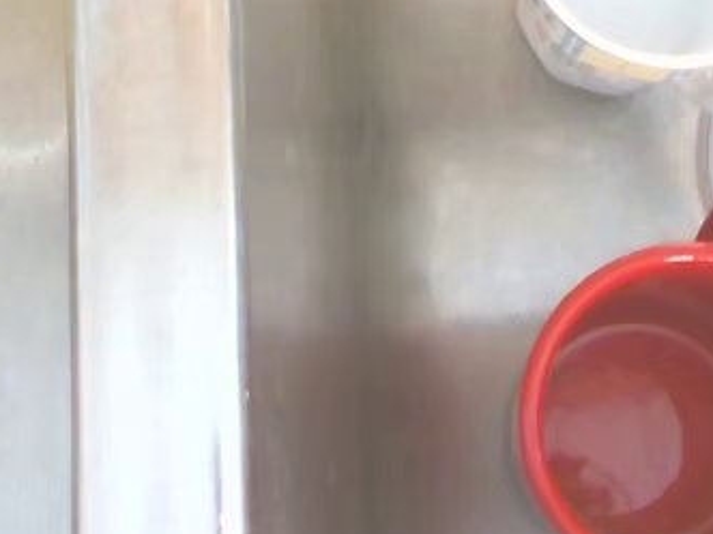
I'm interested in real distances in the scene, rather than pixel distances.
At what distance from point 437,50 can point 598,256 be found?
0.293ft

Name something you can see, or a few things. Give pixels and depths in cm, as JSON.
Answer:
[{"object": "steel sink", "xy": [155, 314], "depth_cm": 22.6}]

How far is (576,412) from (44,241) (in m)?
0.187

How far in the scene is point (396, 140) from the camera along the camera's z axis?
43.7 cm

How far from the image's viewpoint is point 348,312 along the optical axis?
40.1cm

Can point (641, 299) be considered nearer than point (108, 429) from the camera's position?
No

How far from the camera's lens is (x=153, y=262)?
22.6 cm

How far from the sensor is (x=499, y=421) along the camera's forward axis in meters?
0.427

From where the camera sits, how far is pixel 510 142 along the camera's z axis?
1.430 feet

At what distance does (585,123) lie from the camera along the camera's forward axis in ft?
1.428

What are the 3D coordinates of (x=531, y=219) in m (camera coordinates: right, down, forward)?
(0.059, -0.016, 0.433)

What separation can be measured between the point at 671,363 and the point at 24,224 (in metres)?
0.221

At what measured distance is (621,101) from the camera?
43.5 centimetres

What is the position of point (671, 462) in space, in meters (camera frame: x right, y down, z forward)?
(0.104, 0.065, 0.419)

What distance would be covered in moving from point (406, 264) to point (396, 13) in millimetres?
86

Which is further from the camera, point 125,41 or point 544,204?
point 544,204

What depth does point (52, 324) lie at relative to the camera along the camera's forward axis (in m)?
0.439
